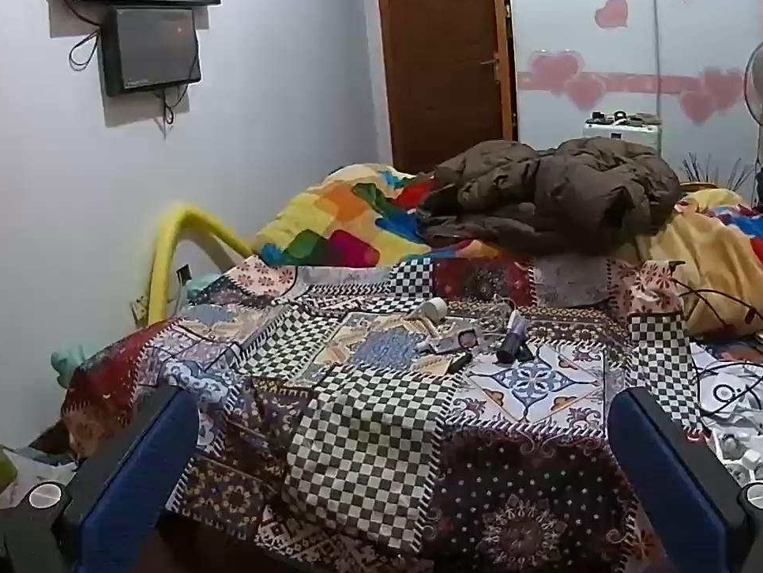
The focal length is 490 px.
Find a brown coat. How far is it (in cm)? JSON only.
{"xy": [581, 194], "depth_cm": 81.0}
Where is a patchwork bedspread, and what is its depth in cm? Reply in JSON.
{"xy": [344, 455], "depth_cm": 60.2}
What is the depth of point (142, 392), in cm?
66.8
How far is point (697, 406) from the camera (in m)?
0.623
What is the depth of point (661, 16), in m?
2.006
